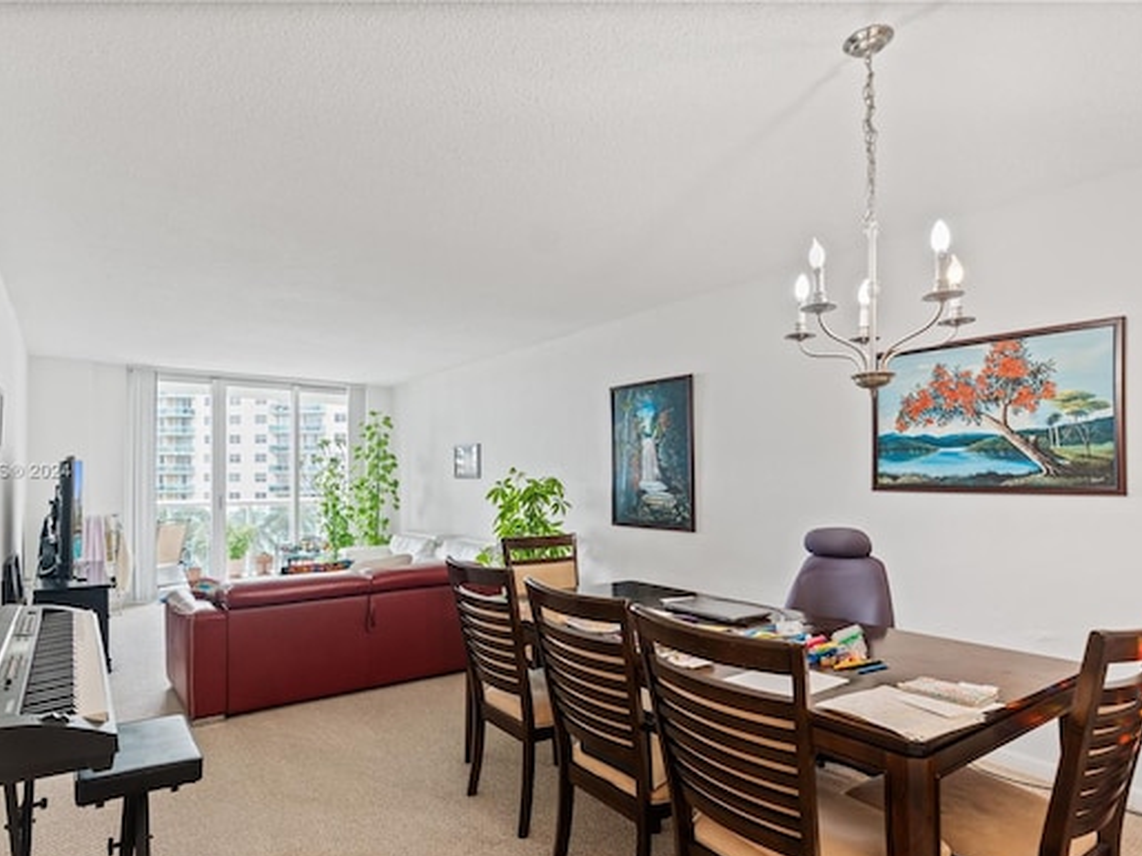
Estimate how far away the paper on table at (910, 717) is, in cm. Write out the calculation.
Endpoints: (815, 705), (984, 718)
Real size ≈ 39.5 cm
Apparent size = √((984 - 815)² + (718 - 705)²) = 169 px
Focal length ≈ 680 px
Distance from the camera = focal length × real size / apparent size = 680 × 39.5 / 169 = 158.9 cm
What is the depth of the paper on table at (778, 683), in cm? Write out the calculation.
Endpoints: (724, 681), (848, 681)
Real size ≈ 33.3 cm
Apparent size = 848 - 724 = 124 px
Distance from the camera = focal length × real size / apparent size = 680 × 33.3 / 124 = 182.6 cm
